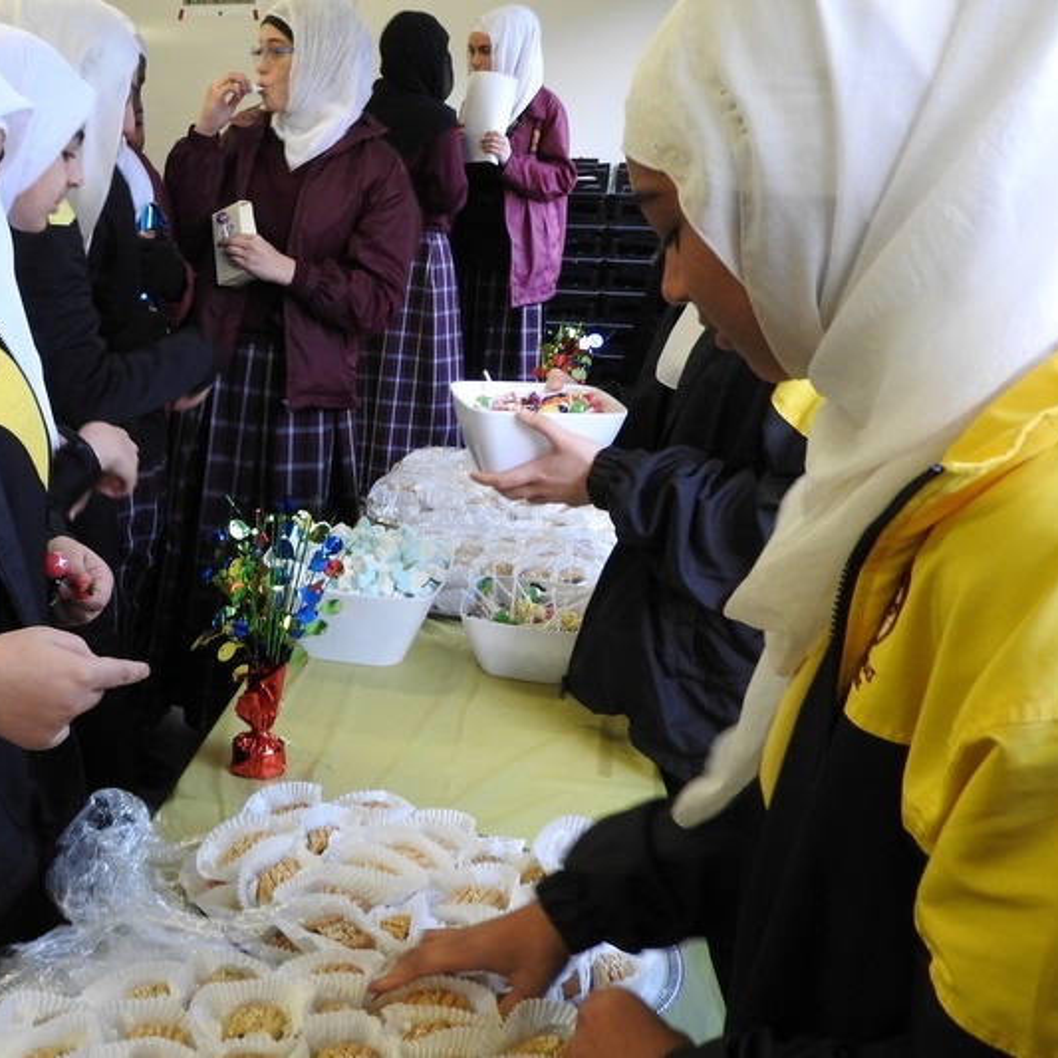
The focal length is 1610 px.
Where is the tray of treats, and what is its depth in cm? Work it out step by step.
Position in the image: (487, 527)
Edges: (370, 489), (604, 564)
Apparent size = √((604 − 370)² + (564 − 489)²) = 246 px
Physical size ≈ 38.6 cm
Depth = focal length × physical size / apparent size = 1610 × 38.6 / 246 = 252.6 cm
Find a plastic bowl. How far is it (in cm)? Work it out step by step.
Position in the image: (519, 437)
Edges: (461, 425), (626, 417)
Apparent size = √((626 − 461)² + (425 − 417)²) = 165 px
Physical size ≈ 20.7 cm
Depth = focal length × physical size / apparent size = 1610 × 20.7 / 165 = 202.0 cm
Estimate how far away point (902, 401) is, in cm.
106.7
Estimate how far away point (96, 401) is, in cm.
233.0
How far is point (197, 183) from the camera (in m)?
3.046
